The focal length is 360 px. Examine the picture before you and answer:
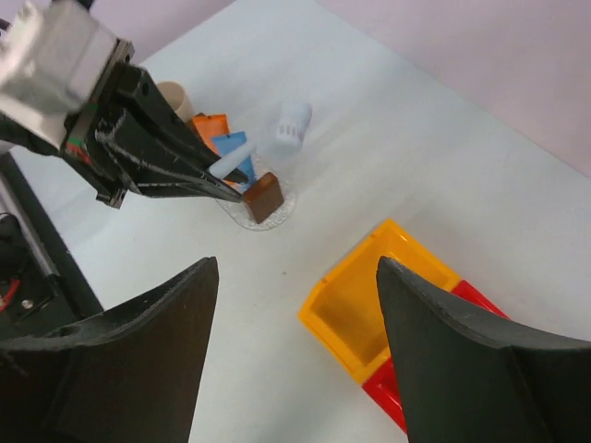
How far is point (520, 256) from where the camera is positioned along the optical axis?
522mm

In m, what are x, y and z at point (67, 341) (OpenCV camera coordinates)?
(-0.042, 0.021, 0.065)

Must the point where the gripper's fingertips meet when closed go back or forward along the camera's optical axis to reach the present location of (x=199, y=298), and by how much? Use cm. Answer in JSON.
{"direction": "back", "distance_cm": 2.8}

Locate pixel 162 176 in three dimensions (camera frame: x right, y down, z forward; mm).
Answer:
(-100, -34, 264)

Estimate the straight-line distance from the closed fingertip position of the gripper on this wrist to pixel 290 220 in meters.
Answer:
0.440

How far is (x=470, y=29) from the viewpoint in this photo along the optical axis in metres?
0.550

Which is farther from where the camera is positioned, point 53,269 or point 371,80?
point 371,80

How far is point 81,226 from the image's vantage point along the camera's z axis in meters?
0.628

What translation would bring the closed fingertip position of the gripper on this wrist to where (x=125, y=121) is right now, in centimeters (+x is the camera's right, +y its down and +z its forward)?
(-10.3, -7.8, 6.4)

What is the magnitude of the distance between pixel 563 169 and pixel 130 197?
72.6 centimetres

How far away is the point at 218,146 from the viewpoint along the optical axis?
472mm

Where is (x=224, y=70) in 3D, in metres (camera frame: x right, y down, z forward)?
(-0.155, -0.316, 0.742)

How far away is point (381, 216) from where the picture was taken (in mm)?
573

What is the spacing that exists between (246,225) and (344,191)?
0.172 m

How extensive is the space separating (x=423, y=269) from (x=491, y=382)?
1.478 feet

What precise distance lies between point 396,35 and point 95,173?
0.624 metres

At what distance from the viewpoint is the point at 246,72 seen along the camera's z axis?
73.3 centimetres

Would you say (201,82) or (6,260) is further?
(201,82)

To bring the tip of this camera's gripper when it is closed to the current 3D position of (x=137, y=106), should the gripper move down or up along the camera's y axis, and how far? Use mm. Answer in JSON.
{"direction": "up", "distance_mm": 89}

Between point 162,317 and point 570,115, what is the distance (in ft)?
2.069

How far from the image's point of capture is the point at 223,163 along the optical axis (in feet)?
0.892

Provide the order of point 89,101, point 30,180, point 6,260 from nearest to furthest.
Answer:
1. point 89,101
2. point 6,260
3. point 30,180

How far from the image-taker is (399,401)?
16.64 inches

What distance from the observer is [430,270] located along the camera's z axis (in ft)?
1.554

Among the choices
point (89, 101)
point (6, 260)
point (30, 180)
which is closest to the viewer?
point (89, 101)

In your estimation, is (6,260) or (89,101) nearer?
(89,101)

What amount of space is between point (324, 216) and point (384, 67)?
335 mm
